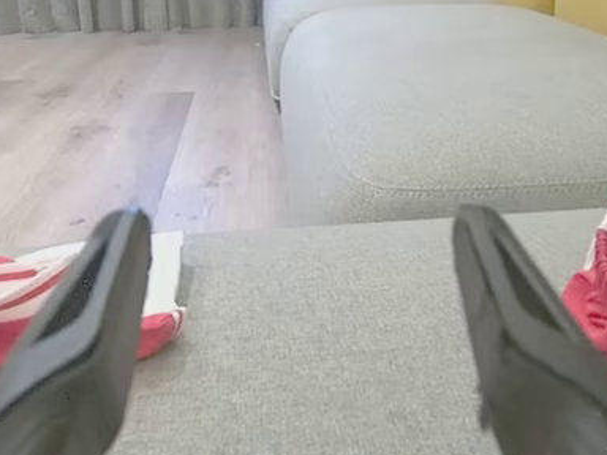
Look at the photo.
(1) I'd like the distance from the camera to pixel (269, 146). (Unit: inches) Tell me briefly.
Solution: Maybe 76.2 inches.
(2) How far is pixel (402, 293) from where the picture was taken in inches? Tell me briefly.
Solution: 15.8 inches from the camera.
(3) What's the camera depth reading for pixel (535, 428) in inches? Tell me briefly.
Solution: Pixel (535, 428) sits about 3.2 inches away.
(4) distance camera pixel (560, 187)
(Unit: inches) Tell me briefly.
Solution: It's 27.2 inches away.
